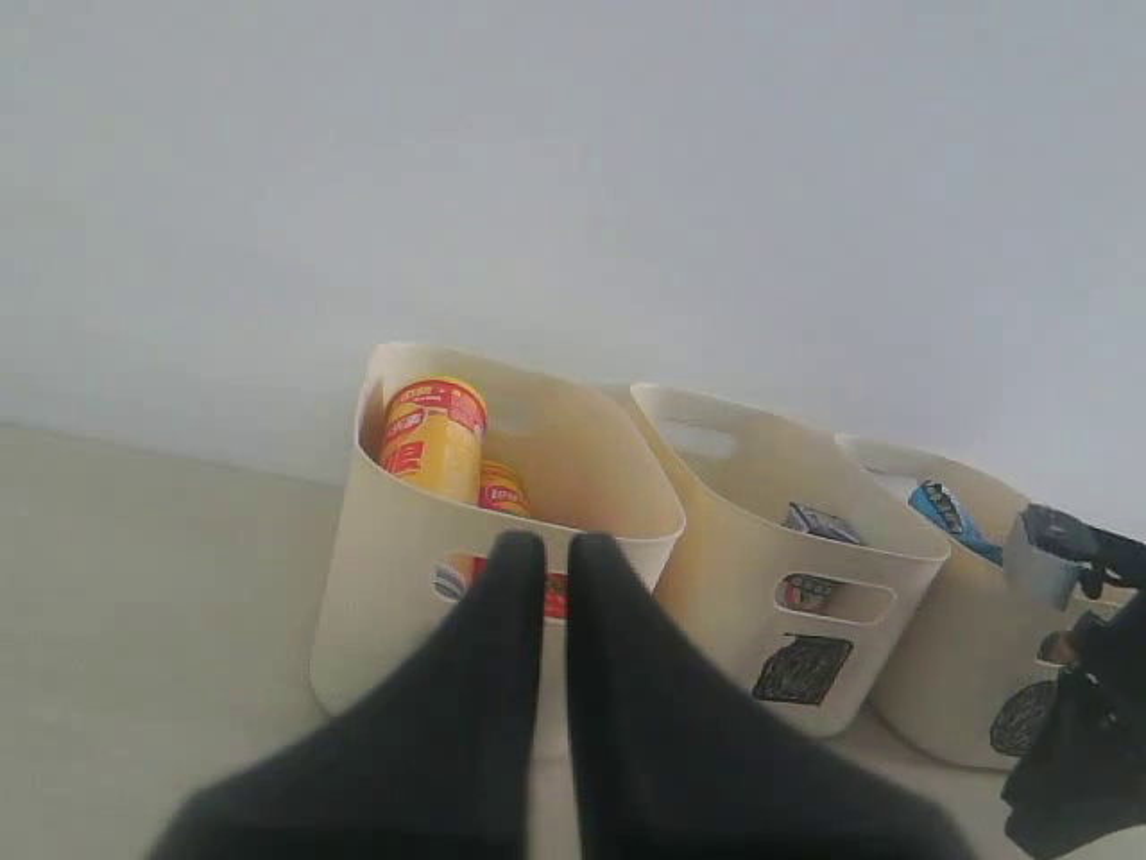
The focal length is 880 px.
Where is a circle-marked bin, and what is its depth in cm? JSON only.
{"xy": [738, 461], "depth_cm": 74.1}
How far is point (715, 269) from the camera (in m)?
0.68
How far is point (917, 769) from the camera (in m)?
0.58
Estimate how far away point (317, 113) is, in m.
0.60
